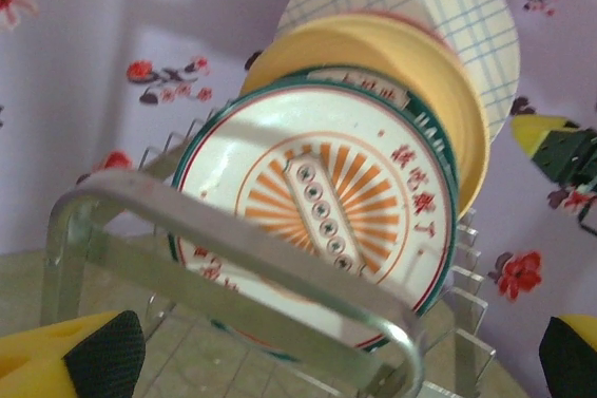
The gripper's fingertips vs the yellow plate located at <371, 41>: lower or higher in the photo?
lower
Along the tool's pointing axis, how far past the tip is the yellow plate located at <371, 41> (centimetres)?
24.4
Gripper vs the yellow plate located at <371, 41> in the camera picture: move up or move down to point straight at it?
up
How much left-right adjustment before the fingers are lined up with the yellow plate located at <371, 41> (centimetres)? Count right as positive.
+1.9
